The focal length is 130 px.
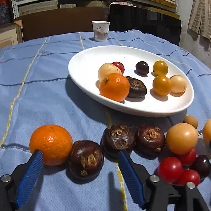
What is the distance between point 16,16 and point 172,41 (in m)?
1.816

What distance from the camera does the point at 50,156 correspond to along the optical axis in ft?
0.367

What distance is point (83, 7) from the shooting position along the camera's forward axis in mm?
1059

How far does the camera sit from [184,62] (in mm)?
385

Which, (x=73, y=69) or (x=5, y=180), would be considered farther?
(x=73, y=69)

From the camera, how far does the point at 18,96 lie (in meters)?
0.216

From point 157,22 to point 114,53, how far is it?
4.523 feet

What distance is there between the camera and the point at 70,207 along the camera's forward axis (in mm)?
100

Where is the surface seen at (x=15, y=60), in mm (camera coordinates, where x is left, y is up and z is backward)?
(280, 153, -344)

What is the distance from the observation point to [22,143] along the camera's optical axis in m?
0.145

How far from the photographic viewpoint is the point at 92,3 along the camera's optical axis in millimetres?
1125

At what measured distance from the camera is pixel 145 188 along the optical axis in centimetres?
6.8

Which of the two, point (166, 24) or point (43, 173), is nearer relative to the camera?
point (43, 173)

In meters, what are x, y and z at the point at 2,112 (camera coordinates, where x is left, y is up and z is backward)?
(0.175, -0.008, -0.182)

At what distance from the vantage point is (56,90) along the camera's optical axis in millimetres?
236

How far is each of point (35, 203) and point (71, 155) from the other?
66 mm

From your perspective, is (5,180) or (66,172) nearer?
(5,180)

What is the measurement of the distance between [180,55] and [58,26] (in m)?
1.135

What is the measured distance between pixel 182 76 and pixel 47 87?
29.5 cm

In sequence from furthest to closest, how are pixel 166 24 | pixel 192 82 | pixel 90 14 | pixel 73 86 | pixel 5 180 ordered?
1. pixel 166 24
2. pixel 90 14
3. pixel 192 82
4. pixel 73 86
5. pixel 5 180

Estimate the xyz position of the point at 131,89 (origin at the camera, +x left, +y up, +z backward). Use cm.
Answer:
(-4.1, 2.6, -21.2)

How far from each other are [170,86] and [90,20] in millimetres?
1268

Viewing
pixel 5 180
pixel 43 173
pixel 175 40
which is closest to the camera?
pixel 5 180
